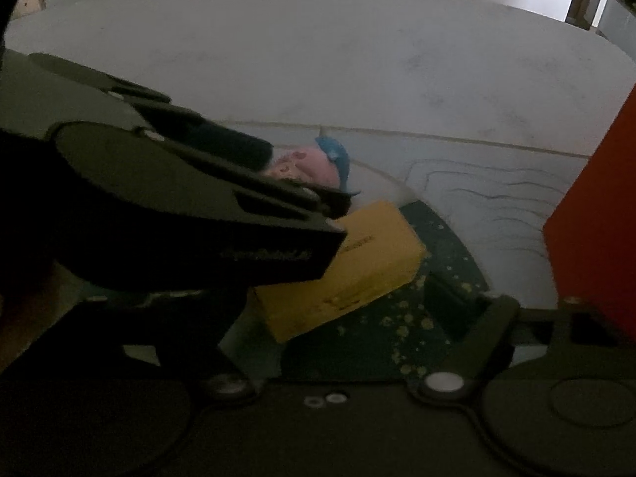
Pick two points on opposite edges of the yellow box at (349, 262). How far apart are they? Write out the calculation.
Physical size ≈ 6.3 cm
Endpoints: (263, 307), (413, 230)
Size in pixels = √((413 - 263)² + (307 - 230)²) = 169 px
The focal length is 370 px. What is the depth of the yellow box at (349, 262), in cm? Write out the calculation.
Depth = focal length × physical size / size in pixels = 370 × 6.3 / 169 = 13.8 cm
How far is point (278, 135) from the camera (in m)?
0.231
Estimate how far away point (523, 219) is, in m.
0.195
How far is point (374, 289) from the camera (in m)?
0.142
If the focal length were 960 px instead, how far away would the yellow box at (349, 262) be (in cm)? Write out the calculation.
Depth = focal length × physical size / size in pixels = 960 × 6.3 / 169 = 35.8 cm
